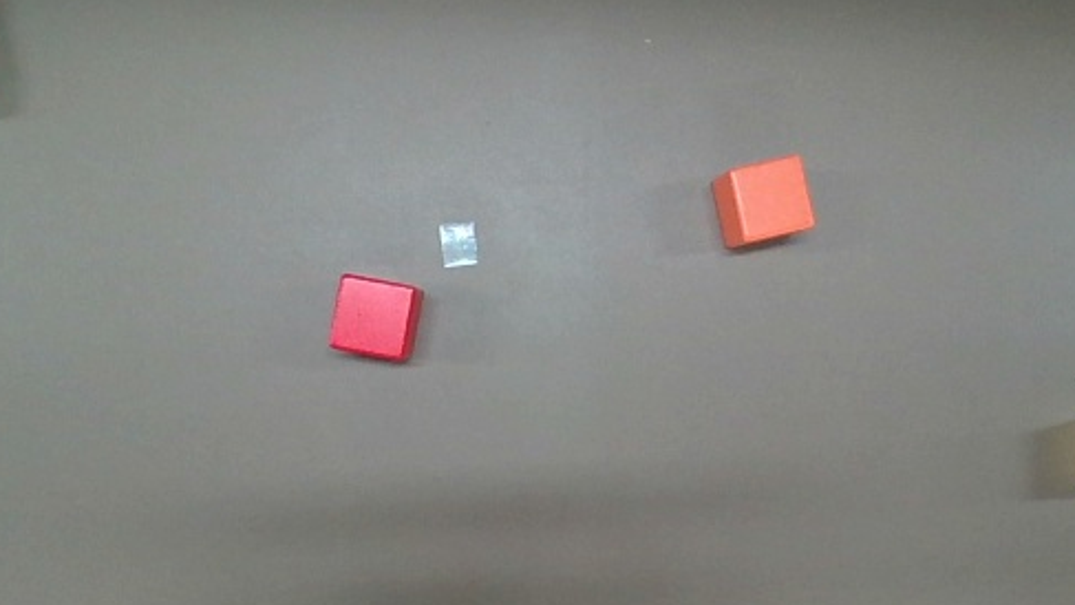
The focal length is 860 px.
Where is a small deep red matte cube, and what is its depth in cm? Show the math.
Position in the image: (378, 312)
Edges: (334, 309), (416, 326)
Size in the image = √((416 - 334)² + (326 - 309)²) = 84 px
Physical size ≈ 5.4 cm
Distance from the camera = focal length × physical size / size in the image = 860 × 5.4 / 84 = 55.3 cm
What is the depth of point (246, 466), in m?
0.599
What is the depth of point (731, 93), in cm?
61.0
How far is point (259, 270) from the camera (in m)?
0.596
